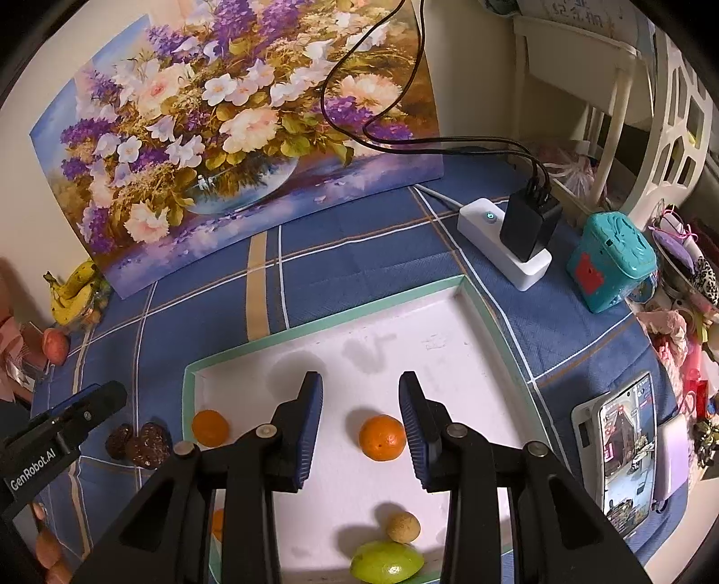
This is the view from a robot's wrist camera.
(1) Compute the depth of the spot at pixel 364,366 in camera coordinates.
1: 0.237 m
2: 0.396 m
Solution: 1
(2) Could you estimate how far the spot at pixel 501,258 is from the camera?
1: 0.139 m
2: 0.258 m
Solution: 2
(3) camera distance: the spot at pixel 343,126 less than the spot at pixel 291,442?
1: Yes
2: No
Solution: 2
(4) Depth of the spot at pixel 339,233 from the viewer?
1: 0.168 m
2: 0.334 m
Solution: 2
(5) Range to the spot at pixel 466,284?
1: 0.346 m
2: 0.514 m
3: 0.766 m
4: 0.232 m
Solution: 4
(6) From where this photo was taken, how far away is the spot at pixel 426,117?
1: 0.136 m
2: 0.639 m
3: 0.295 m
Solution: 3
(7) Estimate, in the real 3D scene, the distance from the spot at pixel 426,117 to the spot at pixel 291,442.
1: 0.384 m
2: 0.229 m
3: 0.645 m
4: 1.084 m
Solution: 1
